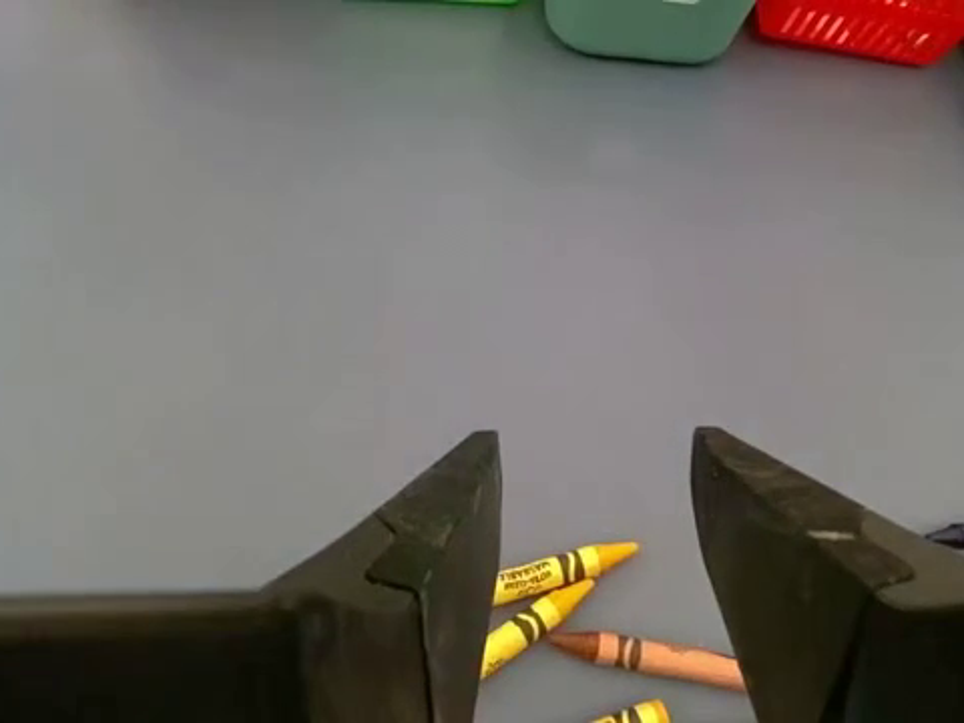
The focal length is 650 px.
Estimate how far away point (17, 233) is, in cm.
22.5
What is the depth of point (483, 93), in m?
0.280
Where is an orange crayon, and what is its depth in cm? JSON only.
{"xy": [607, 649], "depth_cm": 17.6}
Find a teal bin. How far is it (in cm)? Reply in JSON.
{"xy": [665, 31], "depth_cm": 28.0}
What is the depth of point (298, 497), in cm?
19.3
